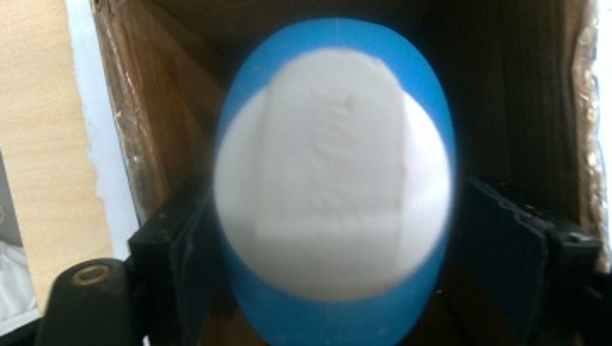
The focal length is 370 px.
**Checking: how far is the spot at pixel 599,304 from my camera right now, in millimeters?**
62

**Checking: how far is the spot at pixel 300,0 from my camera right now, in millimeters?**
114

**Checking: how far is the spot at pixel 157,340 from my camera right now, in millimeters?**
70

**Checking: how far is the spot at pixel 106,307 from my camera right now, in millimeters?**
60

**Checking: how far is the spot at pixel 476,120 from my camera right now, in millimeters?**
121

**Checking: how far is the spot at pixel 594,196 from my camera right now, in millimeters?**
66

